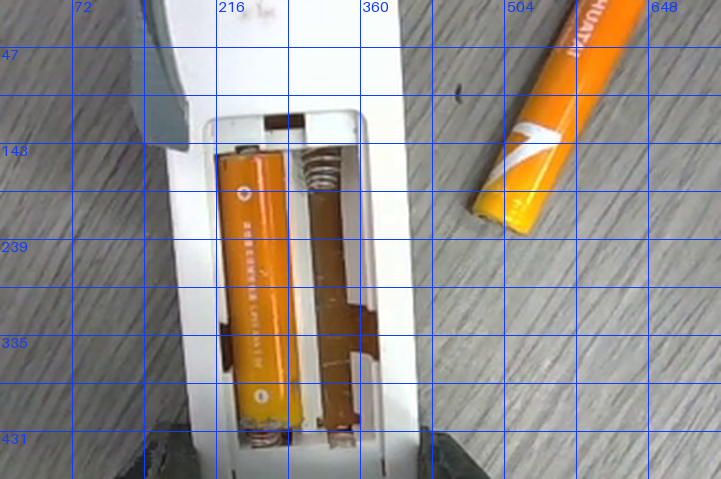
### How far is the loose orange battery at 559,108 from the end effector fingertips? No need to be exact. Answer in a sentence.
From the fingertips, the distance to the loose orange battery at 559,108 comes to 7 cm.

